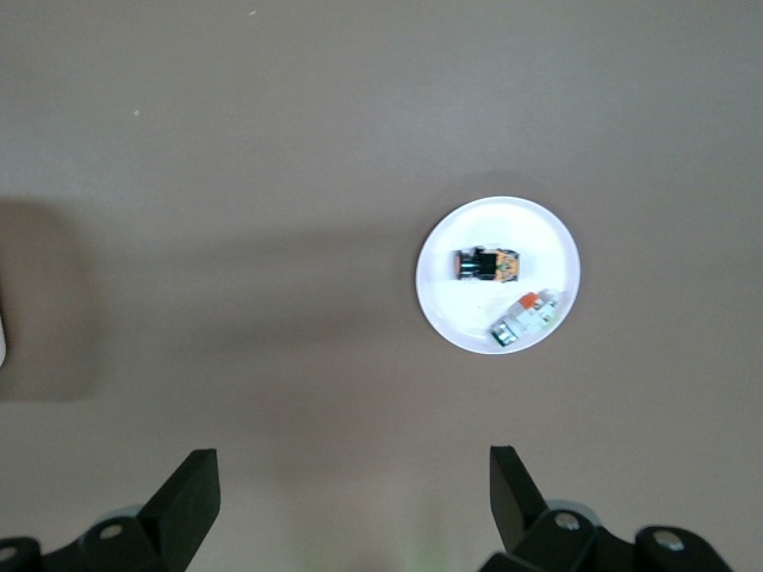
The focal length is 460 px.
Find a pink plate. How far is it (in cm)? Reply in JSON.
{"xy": [459, 308], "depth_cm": 55.0}
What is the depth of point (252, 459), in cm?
60.9
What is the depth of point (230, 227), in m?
0.535
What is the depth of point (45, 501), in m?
0.631
